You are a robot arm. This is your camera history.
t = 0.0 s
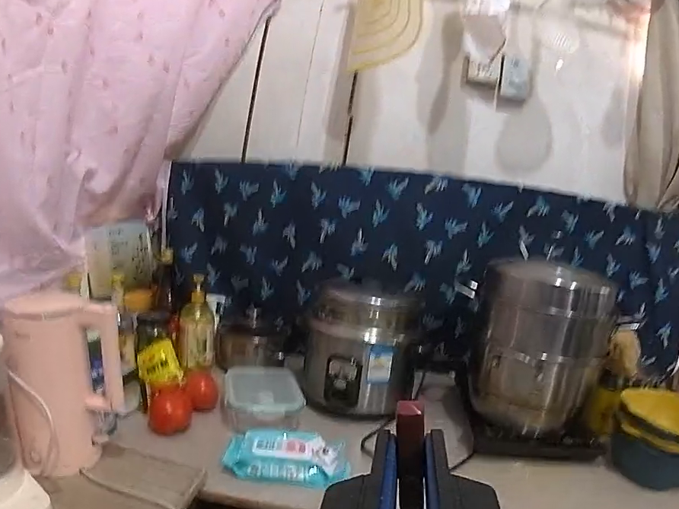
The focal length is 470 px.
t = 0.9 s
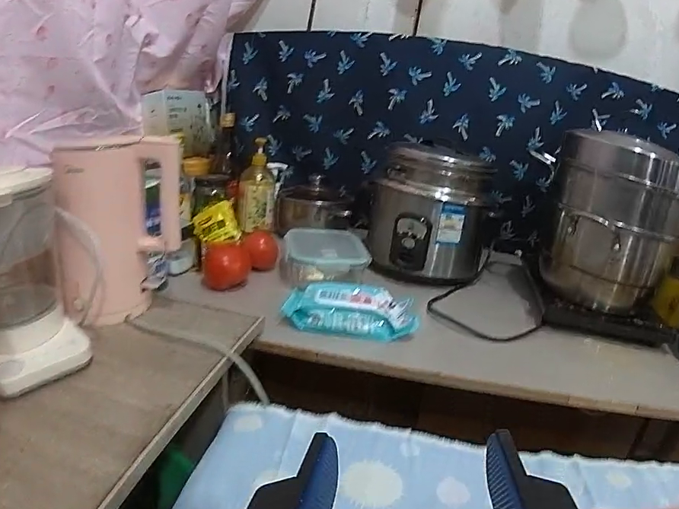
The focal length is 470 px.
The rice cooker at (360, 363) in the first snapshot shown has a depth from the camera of 89.8 centimetres.
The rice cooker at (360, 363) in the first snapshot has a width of 21.0 centimetres.
